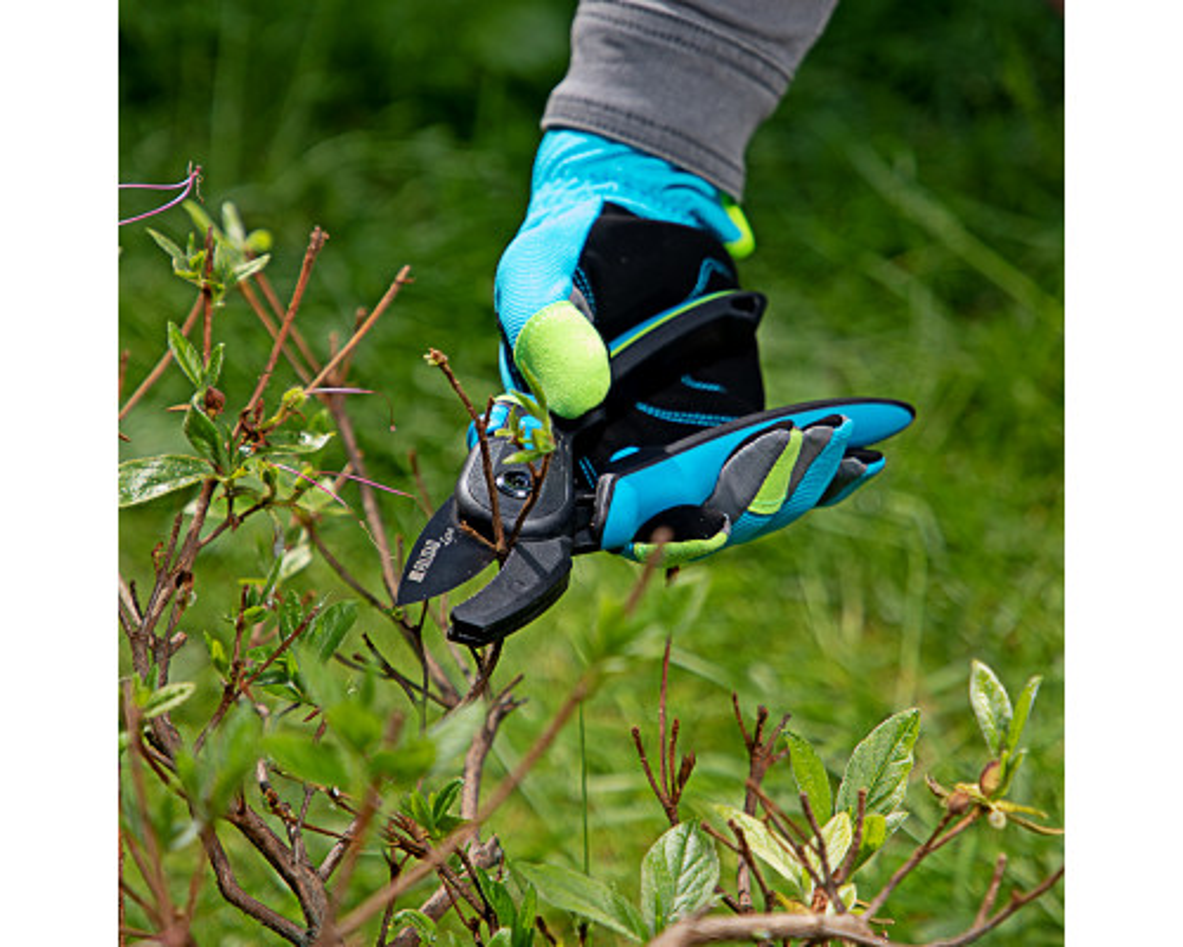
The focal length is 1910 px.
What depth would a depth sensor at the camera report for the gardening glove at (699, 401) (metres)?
0.813 m
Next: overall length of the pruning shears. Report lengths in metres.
0.202 m
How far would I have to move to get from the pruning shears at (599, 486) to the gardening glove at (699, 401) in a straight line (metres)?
0.100 m
